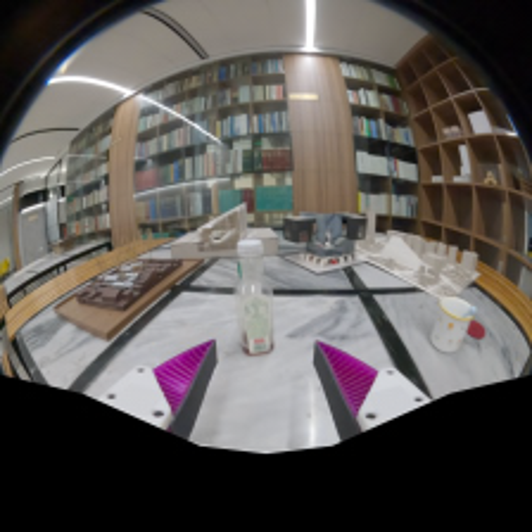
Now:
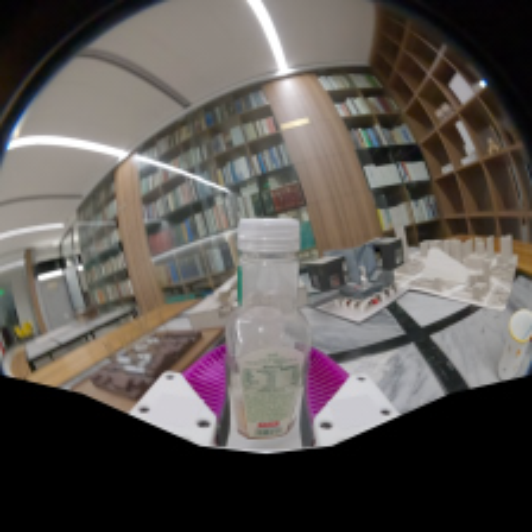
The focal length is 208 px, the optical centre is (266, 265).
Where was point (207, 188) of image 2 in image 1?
[203, 136]
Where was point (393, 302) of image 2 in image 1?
[348, 266]
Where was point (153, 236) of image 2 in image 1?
[140, 173]
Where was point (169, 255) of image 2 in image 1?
[152, 193]
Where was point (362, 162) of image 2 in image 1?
[356, 147]
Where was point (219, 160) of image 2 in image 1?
[221, 112]
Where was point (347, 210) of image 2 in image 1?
[330, 185]
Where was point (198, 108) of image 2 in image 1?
[214, 61]
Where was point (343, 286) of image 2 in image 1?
[309, 242]
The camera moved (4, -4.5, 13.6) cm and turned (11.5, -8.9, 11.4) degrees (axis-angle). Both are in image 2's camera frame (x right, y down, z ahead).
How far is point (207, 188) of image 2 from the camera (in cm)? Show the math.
In image 1: (203, 136)
Lens distortion: too large to triangulate
Estimated depth: about 242.9 cm
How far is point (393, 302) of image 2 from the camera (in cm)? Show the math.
In image 1: (348, 266)
Lens distortion: too large to triangulate
Estimated depth: about 60.1 cm
